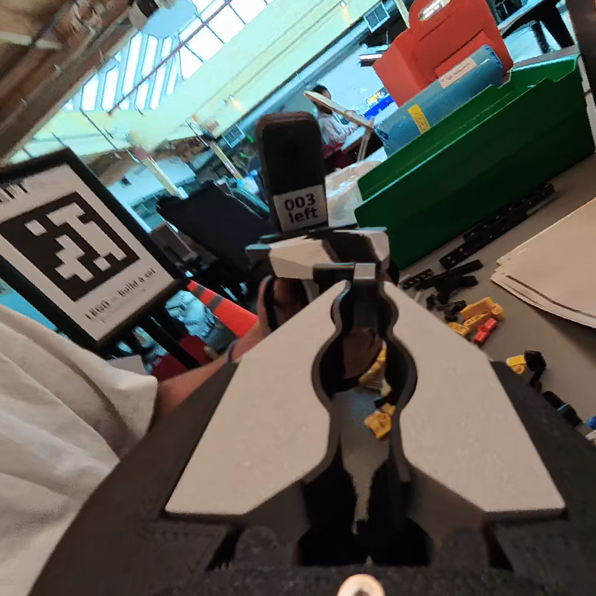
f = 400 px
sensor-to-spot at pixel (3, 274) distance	673 mm
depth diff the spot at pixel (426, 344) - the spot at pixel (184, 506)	30 mm
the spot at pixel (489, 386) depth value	81 mm
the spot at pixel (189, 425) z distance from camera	82 mm
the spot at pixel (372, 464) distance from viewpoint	266 mm
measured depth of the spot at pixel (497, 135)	419 mm
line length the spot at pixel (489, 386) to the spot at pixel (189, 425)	63 mm
